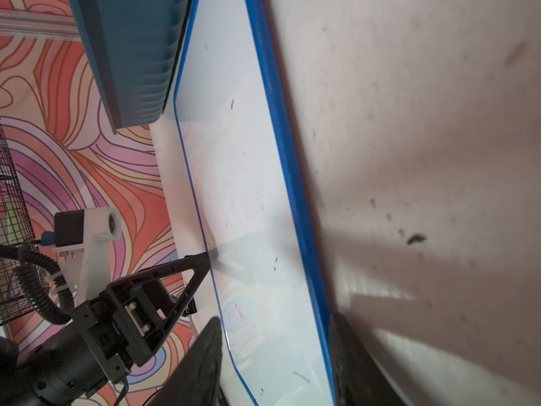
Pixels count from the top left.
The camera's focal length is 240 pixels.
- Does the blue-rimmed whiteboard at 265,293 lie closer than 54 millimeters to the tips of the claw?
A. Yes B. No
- B
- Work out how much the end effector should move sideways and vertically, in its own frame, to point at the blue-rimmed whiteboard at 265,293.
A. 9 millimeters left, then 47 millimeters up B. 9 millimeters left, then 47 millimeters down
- B
